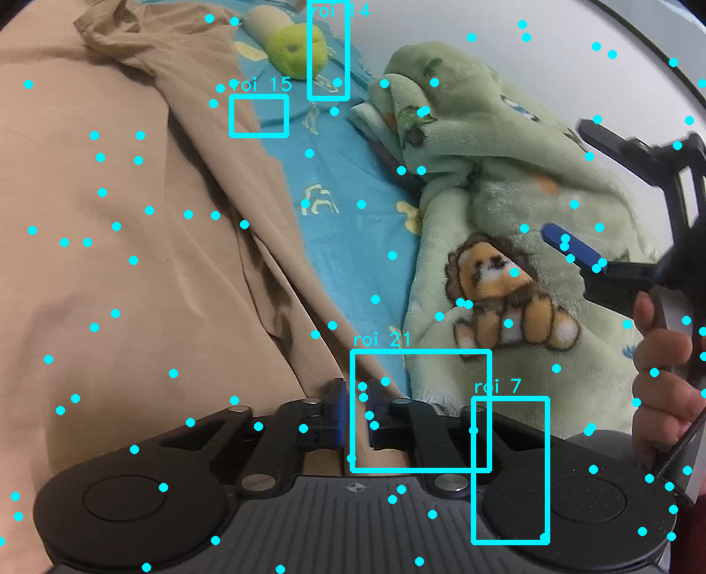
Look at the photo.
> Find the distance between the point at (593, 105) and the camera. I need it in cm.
~53.0 cm
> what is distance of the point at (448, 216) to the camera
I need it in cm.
~40.1 cm
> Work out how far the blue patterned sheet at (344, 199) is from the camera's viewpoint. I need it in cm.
~35.9 cm
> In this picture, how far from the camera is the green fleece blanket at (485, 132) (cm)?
~33.0 cm
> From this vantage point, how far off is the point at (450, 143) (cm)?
~36.3 cm
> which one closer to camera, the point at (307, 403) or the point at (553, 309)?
The point at (307, 403)
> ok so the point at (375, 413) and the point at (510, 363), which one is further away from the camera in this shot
The point at (510, 363)
